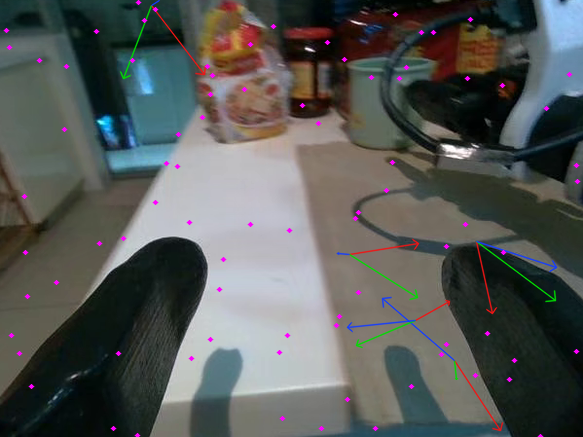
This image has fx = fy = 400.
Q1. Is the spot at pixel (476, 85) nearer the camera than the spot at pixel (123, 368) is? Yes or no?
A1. No.

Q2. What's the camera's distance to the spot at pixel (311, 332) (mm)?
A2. Estimated at 196 millimetres.

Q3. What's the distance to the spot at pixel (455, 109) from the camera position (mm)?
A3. 250 millimetres.

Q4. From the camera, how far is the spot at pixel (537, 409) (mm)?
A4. Estimated at 67 millimetres.

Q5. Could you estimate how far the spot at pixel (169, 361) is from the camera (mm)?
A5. Its depth is about 83 millimetres.

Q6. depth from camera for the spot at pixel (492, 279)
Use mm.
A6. Close to 81 millimetres.

